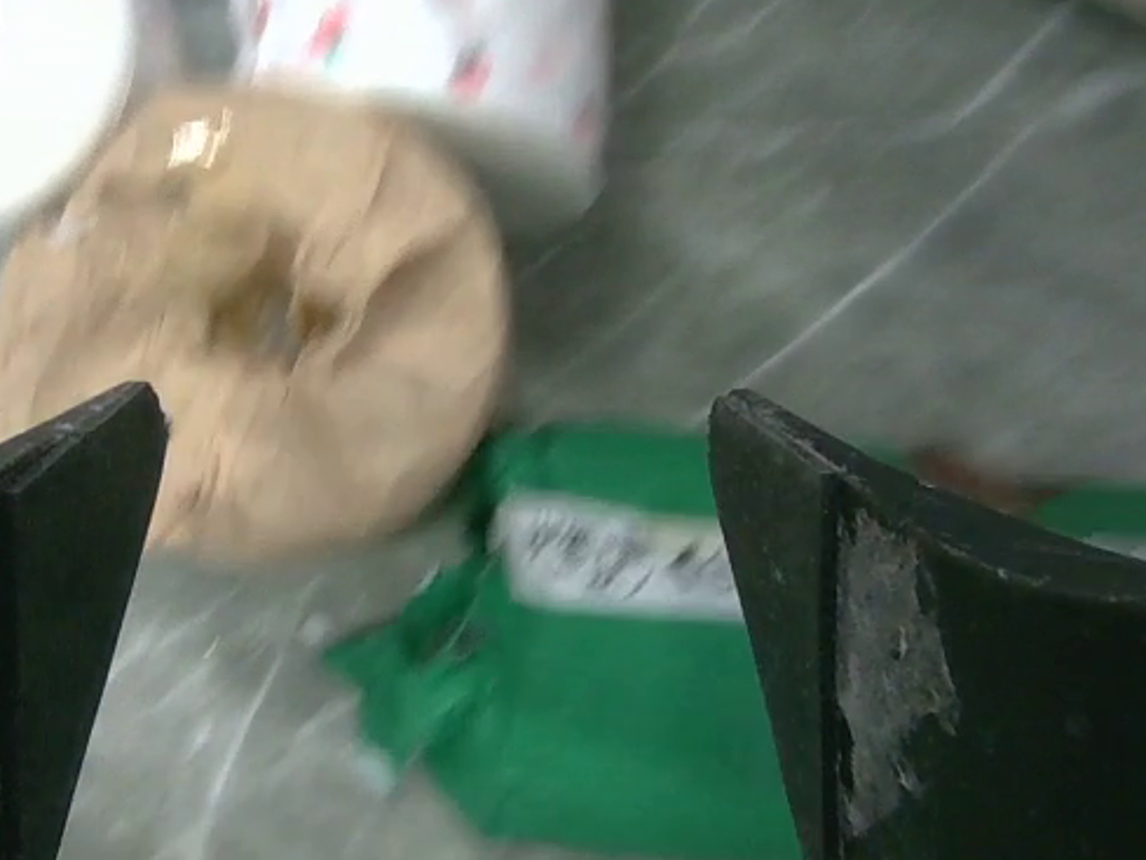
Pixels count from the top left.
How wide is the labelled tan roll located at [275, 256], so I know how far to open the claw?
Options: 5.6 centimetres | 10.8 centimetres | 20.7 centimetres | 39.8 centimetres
10.8 centimetres
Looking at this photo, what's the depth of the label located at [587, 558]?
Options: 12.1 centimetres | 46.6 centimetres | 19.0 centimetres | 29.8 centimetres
19.0 centimetres
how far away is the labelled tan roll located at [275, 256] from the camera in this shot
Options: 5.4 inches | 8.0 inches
8.0 inches
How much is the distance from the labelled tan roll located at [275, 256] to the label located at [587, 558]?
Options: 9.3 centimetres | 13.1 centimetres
9.3 centimetres
